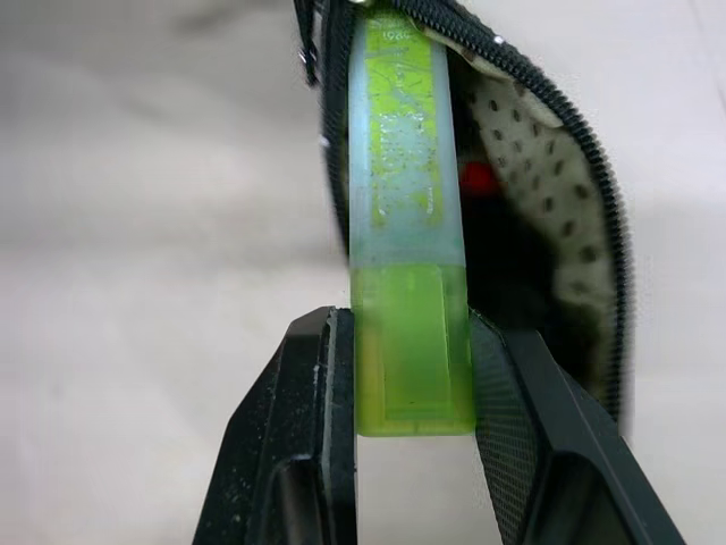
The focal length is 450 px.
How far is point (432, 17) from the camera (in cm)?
10.2
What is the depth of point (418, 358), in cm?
8.5
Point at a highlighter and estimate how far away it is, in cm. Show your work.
Position in the image: (403, 227)
Edges: (349, 226), (461, 222)
Apparent size = sqrt((461 - 349)^2 + (226 - 222)^2) = 112 px
True size: about 2.4 cm
Distance from the camera = focal length * true size / apparent size = 450 * 2.4 / 112 = 9.6 cm
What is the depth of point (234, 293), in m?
0.206
